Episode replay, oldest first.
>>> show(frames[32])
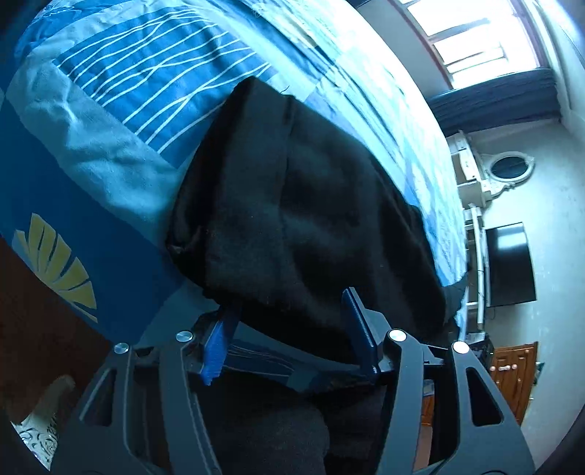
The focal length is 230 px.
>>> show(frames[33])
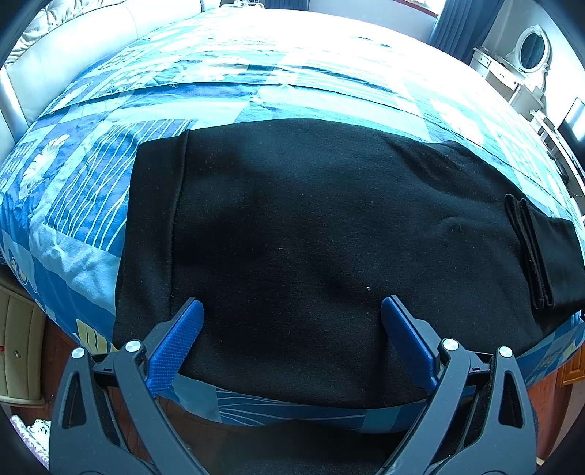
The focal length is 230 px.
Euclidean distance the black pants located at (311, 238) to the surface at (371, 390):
8.6 cm
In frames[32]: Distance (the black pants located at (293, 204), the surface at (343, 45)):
47.3 cm
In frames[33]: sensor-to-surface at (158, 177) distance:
12.3 cm
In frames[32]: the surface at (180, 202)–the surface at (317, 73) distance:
25.4 cm
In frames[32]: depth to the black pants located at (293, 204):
13.6 cm
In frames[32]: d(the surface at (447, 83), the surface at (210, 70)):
335.7 cm
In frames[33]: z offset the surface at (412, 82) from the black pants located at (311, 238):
20.7 cm
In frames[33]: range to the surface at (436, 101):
29.2 cm
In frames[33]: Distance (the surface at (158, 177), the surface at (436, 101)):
43.8 cm
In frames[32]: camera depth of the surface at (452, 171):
112.5 cm
